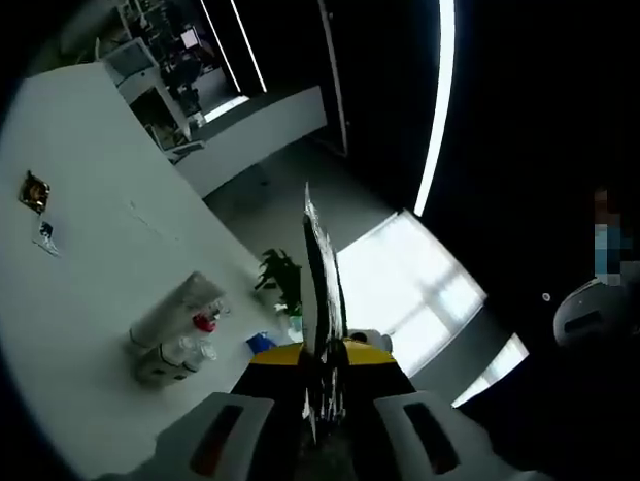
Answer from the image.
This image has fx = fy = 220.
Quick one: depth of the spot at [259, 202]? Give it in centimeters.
334.5 cm.
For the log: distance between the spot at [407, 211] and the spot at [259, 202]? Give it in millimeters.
2278 mm.
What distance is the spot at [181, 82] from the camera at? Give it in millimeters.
2249 mm.
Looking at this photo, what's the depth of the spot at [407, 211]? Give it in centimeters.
297.2 cm.
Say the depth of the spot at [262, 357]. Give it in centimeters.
8.7 cm.
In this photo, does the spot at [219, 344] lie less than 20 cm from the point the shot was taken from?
No.
